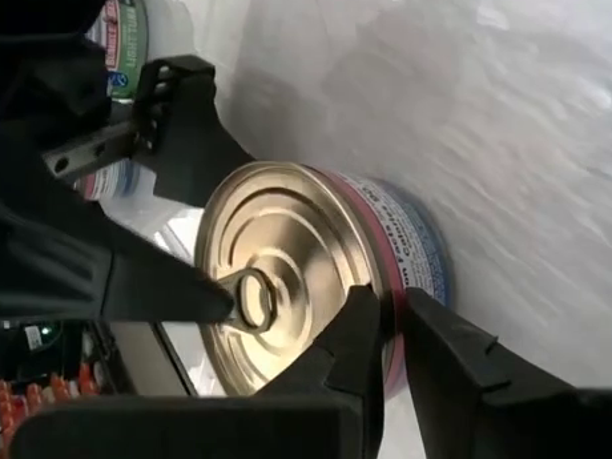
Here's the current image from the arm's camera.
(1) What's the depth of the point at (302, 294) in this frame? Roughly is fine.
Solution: About 0.12 m
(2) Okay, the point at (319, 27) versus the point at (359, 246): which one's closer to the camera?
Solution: The point at (359, 246)
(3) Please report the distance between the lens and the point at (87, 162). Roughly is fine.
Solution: About 0.19 m
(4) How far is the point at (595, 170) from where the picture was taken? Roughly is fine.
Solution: About 0.09 m
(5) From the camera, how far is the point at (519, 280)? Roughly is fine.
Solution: About 0.10 m
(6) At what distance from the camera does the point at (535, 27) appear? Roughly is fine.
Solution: About 0.10 m
